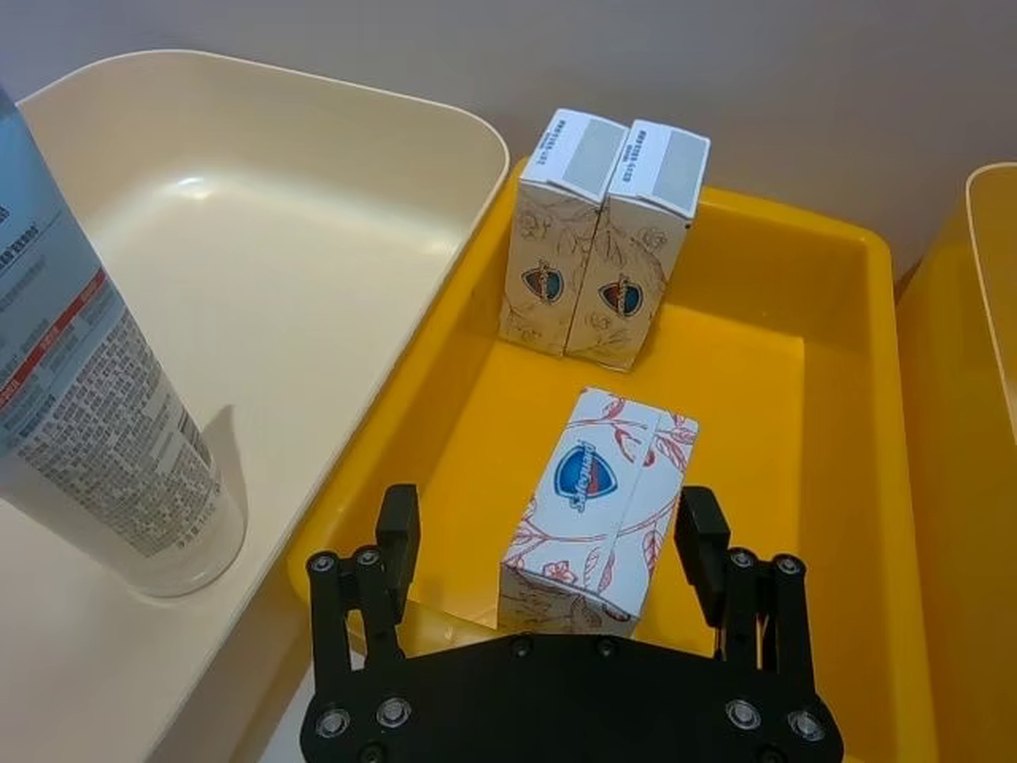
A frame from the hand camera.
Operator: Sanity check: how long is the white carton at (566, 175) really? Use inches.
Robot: 4.4 in
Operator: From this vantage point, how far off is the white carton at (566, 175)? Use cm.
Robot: 25.0 cm
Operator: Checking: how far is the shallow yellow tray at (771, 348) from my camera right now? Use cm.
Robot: 33.6 cm
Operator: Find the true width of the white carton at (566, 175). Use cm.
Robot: 3.4 cm
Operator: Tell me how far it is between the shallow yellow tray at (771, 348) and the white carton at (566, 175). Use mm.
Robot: 161 mm
